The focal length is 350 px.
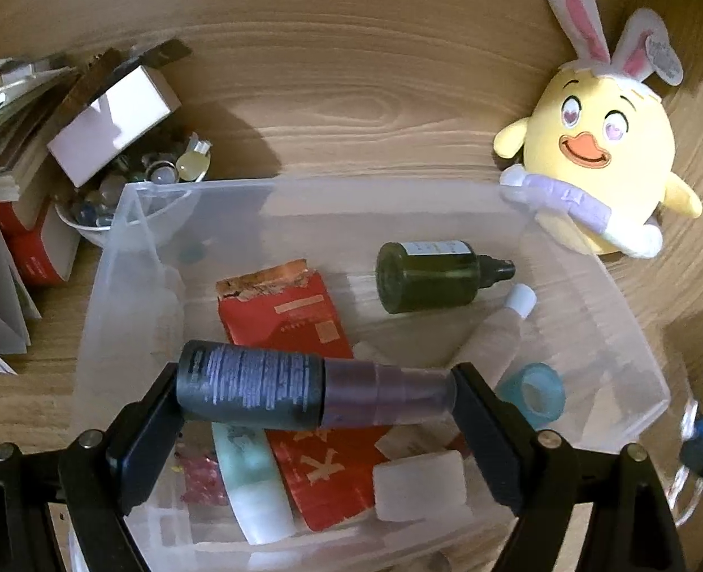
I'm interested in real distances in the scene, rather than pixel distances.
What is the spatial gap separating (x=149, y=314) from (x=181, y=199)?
2.23 inches

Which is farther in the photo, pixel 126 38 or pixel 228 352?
pixel 126 38

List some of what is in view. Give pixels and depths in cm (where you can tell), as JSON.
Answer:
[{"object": "yellow chick plush", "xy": [603, 157], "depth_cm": 20.9}, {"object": "white block", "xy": [419, 485], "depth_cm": 11.9}, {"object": "green bottle", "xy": [433, 275], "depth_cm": 18.6}, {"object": "red packet", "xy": [286, 309], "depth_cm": 16.6}, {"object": "clear plastic bin", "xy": [320, 185]}, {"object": "mint tube", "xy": [252, 479], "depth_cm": 12.6}]

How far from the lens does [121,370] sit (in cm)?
10.3

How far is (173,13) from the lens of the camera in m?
0.150

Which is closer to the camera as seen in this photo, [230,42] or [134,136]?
[134,136]

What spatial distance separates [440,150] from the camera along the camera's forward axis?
31.8cm

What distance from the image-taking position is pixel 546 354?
0.214 metres

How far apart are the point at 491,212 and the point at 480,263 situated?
3.7 cm

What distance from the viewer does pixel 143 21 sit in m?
0.145

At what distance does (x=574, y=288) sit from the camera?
0.192m

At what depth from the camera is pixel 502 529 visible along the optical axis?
0.140 meters

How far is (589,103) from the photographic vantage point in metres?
0.207

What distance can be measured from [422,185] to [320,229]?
6.0 cm

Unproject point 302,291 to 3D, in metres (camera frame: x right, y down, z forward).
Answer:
(-0.025, 0.003, 0.174)

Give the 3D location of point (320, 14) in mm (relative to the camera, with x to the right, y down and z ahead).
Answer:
(-17, -188, 186)

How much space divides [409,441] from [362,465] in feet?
0.083

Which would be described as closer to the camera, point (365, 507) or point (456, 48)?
point (365, 507)
